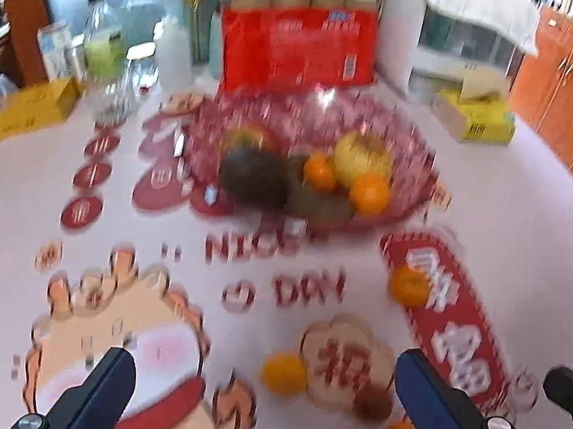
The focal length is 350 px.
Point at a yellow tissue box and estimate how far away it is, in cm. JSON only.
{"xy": [479, 117], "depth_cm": 45.0}
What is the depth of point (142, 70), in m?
0.535
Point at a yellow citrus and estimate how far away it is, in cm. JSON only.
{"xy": [284, 373], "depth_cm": 23.7}
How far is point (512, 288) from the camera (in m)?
0.315
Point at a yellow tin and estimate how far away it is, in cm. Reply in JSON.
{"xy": [30, 111], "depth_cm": 45.5}
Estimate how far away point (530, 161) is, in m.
0.474
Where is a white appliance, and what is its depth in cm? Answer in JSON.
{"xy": [449, 24], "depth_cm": 41.4}
